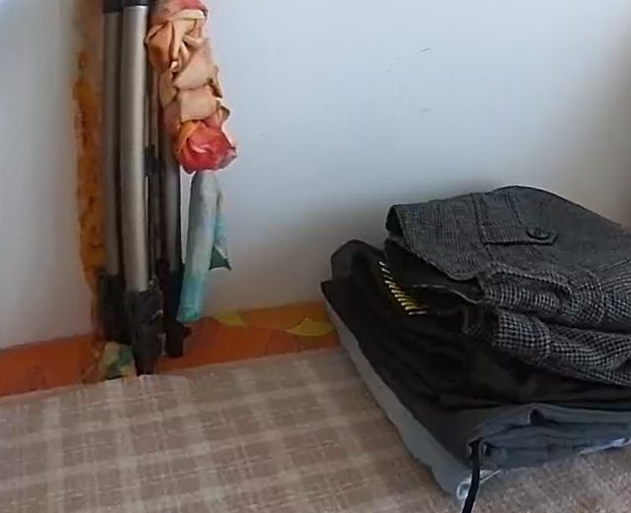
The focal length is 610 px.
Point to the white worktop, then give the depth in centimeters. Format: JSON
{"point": null, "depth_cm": null}
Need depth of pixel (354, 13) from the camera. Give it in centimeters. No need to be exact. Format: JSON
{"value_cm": 46}
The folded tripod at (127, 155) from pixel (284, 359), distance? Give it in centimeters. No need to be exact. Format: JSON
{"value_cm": 20}
